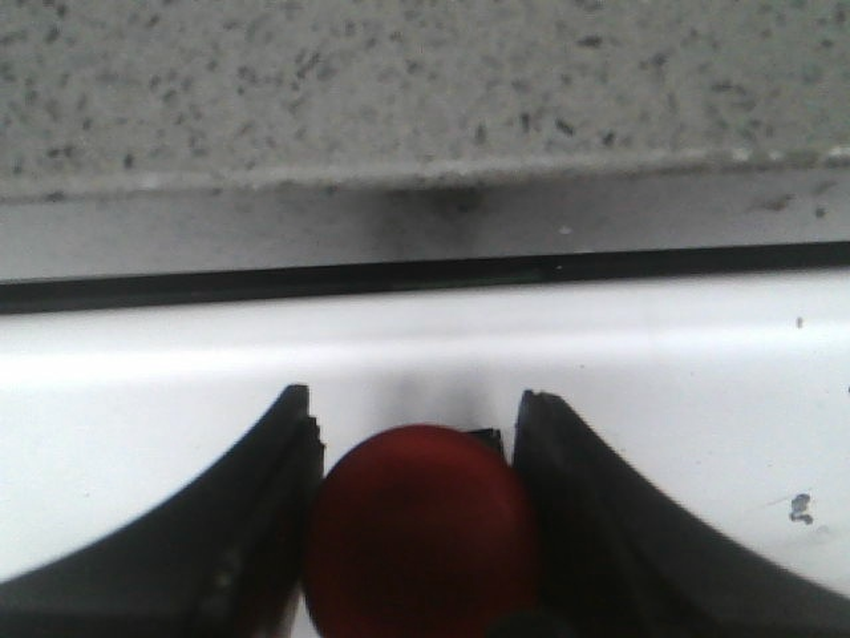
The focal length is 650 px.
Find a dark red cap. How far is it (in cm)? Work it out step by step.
Position in the image: (420, 529)
Endpoints: (308, 531), (534, 531)
Apparent size = 534 − 308 = 226 px
True size ≈ 3.5 cm
Depth = focal length × true size ÷ apparent size = 650 × 3.5 ÷ 226 = 10.1 cm
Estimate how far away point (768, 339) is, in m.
0.183
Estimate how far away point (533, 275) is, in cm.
18.9
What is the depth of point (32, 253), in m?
0.120
